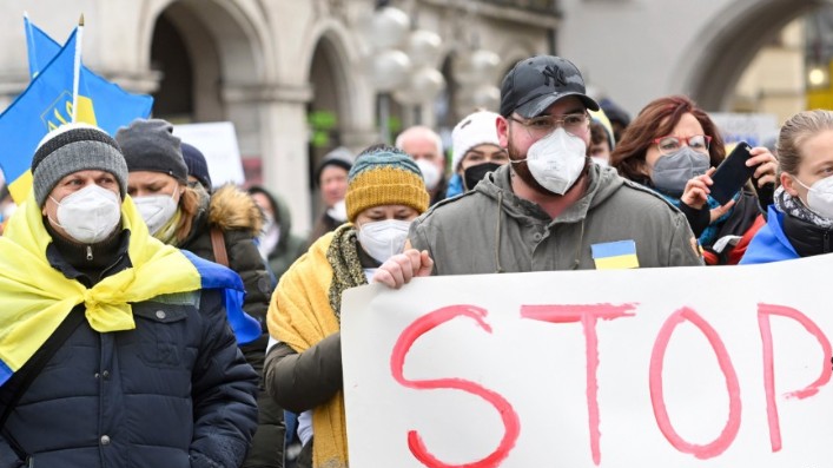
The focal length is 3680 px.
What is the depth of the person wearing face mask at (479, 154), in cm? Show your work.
Edges: (479, 110), (472, 189)
Physical size ≈ 29.8 cm
Size in the image = √((479 - 472)² + (189 - 110)²) = 79 px
Depth = focal length × physical size / size in the image = 3680 × 29.8 / 79 = 1388.2 cm
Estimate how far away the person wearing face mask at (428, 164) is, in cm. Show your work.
Edges: (403, 130), (444, 197)
Physical size ≈ 39.0 cm
Size in the image = √((444 - 403)² + (197 - 130)²) = 79 px
Depth = focal length × physical size / size in the image = 3680 × 39.0 / 79 = 1816.7 cm
